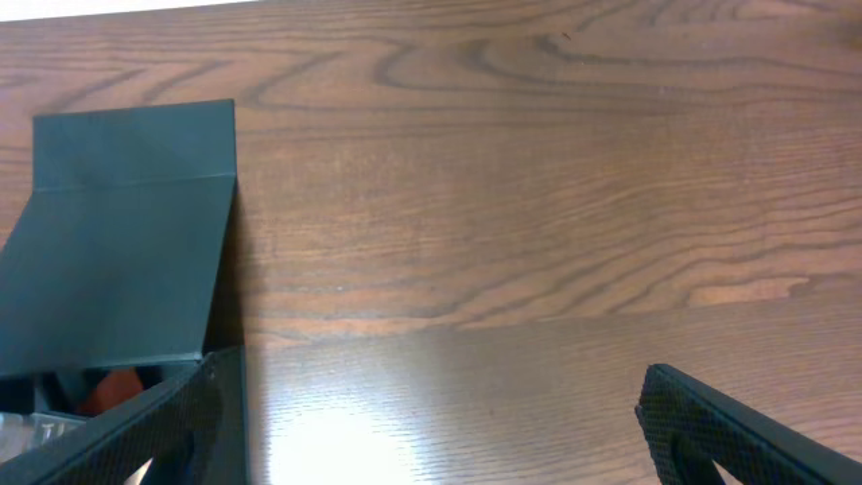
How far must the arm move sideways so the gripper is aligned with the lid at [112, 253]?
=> Probably 282 mm left.
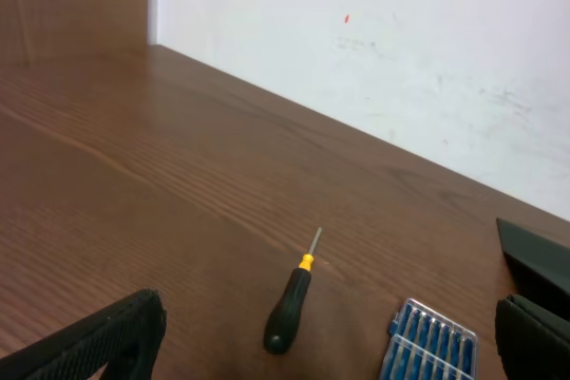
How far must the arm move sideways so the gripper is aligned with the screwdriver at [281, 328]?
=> Probably 36 mm left.
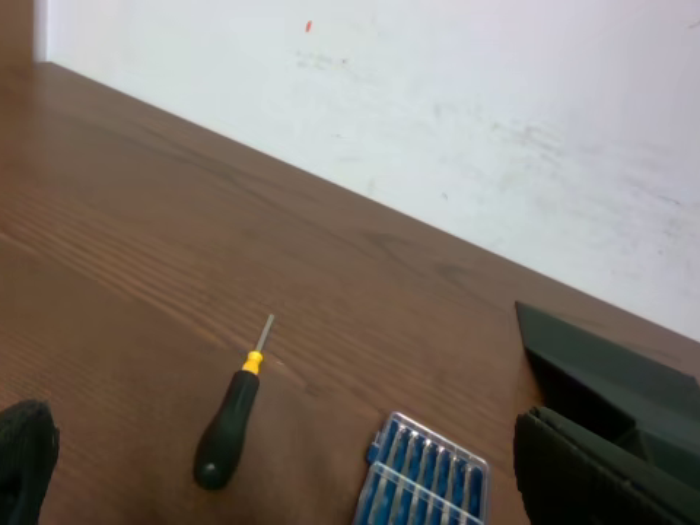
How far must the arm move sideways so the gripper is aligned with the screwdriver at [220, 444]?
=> Probably 36 mm left.
